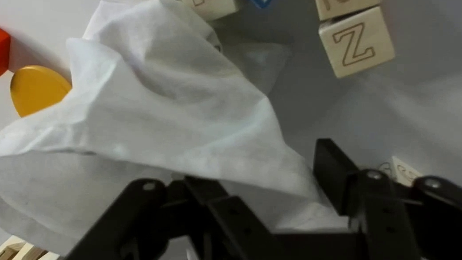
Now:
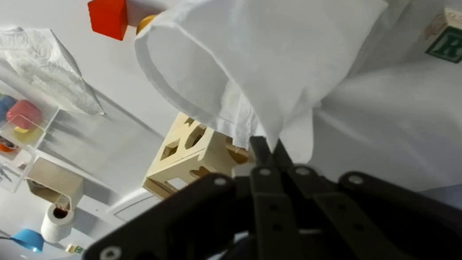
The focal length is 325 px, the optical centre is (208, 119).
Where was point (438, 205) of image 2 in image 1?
on the gripper
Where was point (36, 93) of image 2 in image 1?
out of view
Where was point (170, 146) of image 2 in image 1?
[13, 249]
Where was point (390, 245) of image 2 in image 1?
on the gripper
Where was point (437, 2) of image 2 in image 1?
[384, 149]
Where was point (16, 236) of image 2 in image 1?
out of view
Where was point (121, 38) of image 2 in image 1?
out of view
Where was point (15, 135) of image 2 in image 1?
out of view
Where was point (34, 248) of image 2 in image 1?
out of view
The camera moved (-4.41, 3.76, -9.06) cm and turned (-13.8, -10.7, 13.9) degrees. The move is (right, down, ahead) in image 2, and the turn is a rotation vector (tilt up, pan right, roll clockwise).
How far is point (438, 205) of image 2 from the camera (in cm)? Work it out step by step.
Match in image 1: it moves with the camera, so can't triangulate
Estimated depth ≈ 10.6 cm
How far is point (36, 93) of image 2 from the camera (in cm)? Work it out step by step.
Match in image 1: out of view, so can't triangulate
Estimated depth ≈ 61.1 cm
